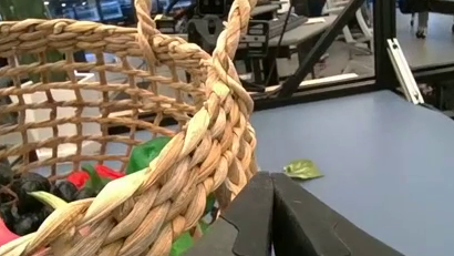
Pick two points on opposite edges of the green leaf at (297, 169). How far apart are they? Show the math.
Real size ~ 4.5 cm
Opposite edges: (284, 169), (318, 169)
Size in the image = 318 - 284 = 34 px
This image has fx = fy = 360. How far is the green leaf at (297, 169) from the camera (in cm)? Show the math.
Depth = focal length * real size / size in the image = 360 * 4.5 / 34 = 47.6 cm
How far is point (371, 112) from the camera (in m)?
0.63
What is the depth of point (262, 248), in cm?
6.3
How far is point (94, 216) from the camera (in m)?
0.10
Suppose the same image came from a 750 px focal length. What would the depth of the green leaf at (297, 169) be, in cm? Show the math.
Depth = focal length * real size / size in the image = 750 * 4.5 / 34 = 99.3 cm
